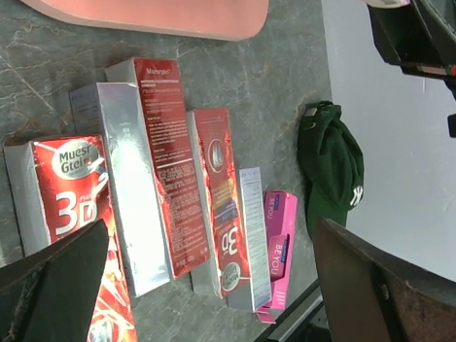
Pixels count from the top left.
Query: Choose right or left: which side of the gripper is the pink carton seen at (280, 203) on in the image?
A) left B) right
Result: B) right
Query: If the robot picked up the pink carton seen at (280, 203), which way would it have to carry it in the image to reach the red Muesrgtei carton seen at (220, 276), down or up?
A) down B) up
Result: A) down
